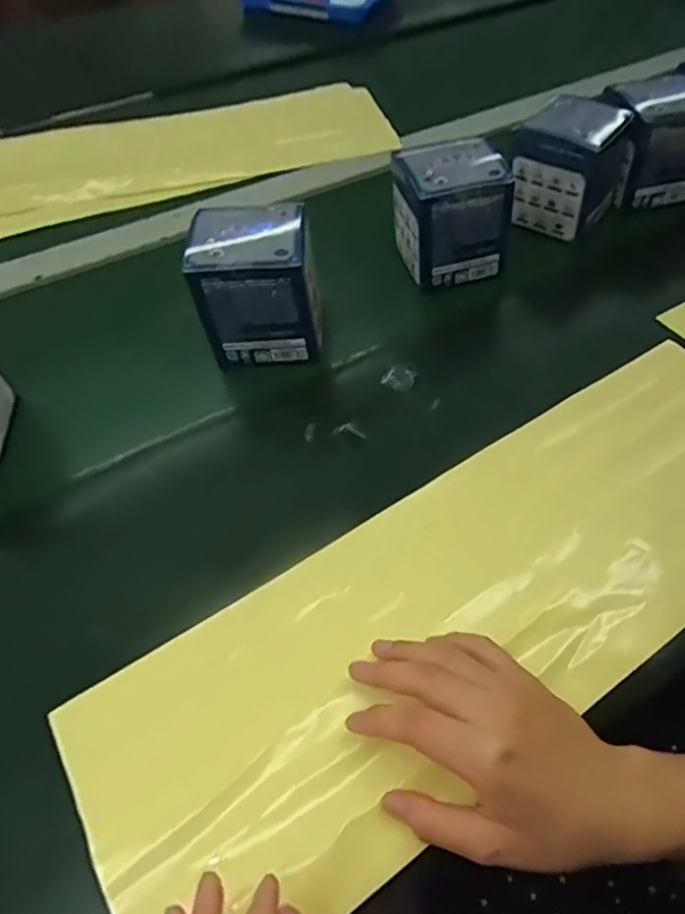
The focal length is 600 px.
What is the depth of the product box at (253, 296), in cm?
46.1
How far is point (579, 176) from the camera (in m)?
0.519
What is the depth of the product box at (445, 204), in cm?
52.1
